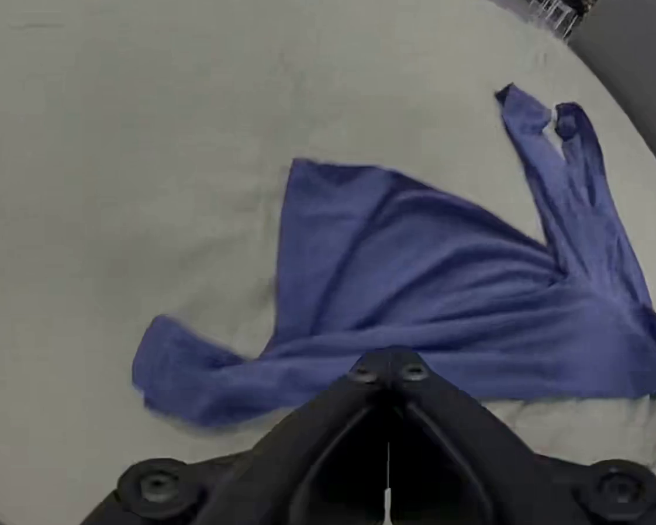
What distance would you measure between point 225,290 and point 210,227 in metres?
0.055

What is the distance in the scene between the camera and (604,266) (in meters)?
0.334

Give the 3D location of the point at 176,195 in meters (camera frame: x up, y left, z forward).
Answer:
(0.052, 0.131, 0.265)

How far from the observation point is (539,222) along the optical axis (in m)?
0.355

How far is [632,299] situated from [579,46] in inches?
50.61

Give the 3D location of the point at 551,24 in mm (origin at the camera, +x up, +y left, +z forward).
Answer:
(3734, -3492, 3492)

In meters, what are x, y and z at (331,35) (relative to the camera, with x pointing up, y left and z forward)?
(0.348, 0.007, 0.437)

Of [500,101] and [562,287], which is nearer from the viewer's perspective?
[562,287]

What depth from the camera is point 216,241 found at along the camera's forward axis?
10.12 inches

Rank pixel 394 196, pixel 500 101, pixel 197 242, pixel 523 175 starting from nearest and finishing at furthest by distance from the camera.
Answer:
pixel 197 242 < pixel 394 196 < pixel 523 175 < pixel 500 101

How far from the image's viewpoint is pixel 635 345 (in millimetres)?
275

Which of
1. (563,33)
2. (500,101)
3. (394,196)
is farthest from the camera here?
(563,33)

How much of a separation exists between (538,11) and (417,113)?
6.140 meters

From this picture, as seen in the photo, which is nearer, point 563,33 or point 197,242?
point 197,242

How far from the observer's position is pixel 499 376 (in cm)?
24.3

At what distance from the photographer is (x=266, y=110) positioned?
0.331 metres

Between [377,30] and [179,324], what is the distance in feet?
1.822

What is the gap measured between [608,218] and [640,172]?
38.8 cm

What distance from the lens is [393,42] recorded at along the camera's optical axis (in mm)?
474

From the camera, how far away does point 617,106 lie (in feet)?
2.449

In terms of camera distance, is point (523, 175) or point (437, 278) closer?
point (437, 278)

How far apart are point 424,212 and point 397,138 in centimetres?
10.8

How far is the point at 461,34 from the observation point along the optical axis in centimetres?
58.7
